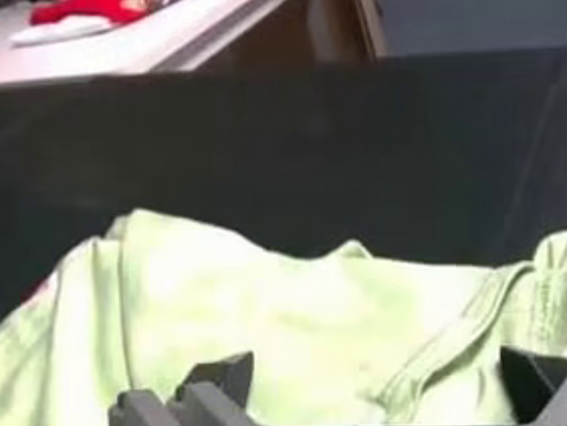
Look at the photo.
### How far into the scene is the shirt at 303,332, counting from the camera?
26.6 cm

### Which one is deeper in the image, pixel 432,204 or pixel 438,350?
pixel 432,204

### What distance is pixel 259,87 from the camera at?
59.6 cm

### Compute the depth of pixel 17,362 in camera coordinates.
28.6 cm

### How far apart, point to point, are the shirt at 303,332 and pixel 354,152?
20.3 cm

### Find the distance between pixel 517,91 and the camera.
44.3 cm

